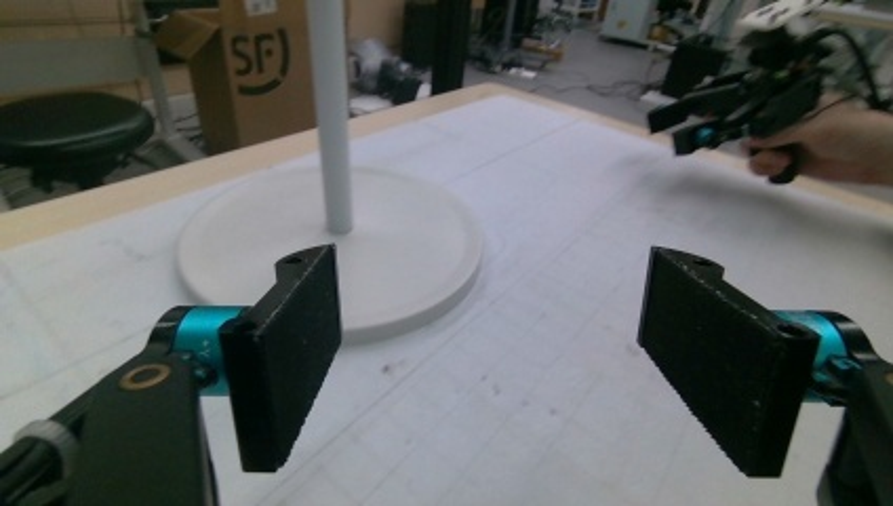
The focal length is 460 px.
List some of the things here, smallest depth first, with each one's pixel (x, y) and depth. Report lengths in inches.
- white round stand: [413, 249], 12.5 in
- black round stool: [81, 140], 34.7 in
- cardboard box: [249, 66], 59.2 in
- cardboard box: [552, 51], 146.0 in

